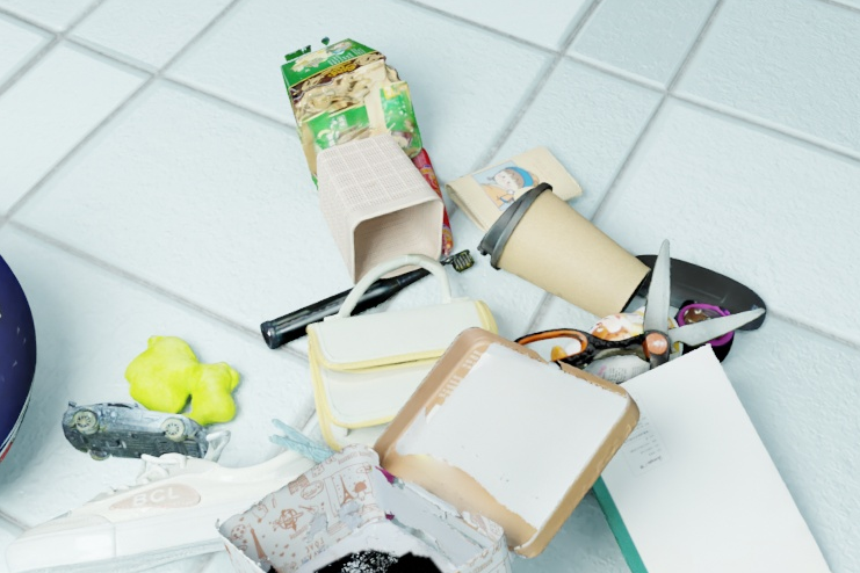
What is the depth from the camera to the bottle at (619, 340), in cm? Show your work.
Edge pixels: (550, 358), (682, 326)
Actual size across the view ≈ 11.6 cm
Size in the image = √((682 − 550)² + (358 − 326)²) = 136 px
Focal length ≈ 1060 px
Distance = focal length × actual size ÷ size in the image = 1060 × 11.6 ÷ 136 = 90.4 cm
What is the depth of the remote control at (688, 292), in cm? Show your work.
Edge pixels: (636, 288), (765, 318)
Actual size across the view ≈ 12.3 cm
Size in the image = √((765 − 636)² + (318 − 288)²) = 132 px
Distance = focal length × actual size ÷ size in the image = 1060 × 12.3 ÷ 132 = 98.8 cm
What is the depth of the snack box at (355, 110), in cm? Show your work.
Edge pixels: (285, 56), (435, 186)
Actual size across the view ≈ 19.8 cm
Size in the image = √((435 − 285)² + (186 − 56)²) = 198 px
Distance = focal length × actual size ÷ size in the image = 1060 × 19.8 ÷ 198 = 106.0 cm
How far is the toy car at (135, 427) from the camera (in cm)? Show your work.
Edge pixels: (63, 431), (207, 431)
Actual size across the view ≈ 11.7 cm
Size in the image = 207 − 63 = 144 px
Distance = focal length × actual size ÷ size in the image = 1060 × 11.7 ÷ 144 = 86.1 cm
